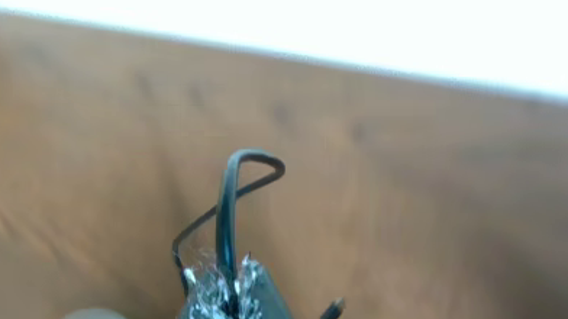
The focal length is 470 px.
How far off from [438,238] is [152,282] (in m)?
0.253

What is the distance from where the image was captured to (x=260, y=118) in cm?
53.1

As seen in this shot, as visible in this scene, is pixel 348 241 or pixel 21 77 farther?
pixel 21 77

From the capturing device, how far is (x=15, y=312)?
0.414m

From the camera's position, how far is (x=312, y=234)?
434 mm

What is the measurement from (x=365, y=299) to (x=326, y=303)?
31 millimetres

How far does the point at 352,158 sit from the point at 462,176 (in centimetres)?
10.0

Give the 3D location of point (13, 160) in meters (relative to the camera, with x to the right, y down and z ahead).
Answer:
(-0.330, 0.001, 0.537)

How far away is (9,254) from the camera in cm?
45.3

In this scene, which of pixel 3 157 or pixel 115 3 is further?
pixel 115 3

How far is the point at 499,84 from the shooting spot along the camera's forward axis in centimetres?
51.4

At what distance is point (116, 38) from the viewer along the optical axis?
666 millimetres

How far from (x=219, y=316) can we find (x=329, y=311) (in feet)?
1.094

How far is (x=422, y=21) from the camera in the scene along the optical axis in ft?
1.615

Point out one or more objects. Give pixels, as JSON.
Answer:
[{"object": "thin black cord", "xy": [231, 195]}]

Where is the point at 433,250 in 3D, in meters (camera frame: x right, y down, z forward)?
(0.124, 0.076, 0.413)

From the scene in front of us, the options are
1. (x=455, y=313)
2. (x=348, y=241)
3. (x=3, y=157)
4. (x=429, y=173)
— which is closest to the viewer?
(x=455, y=313)

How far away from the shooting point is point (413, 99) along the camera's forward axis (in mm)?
521
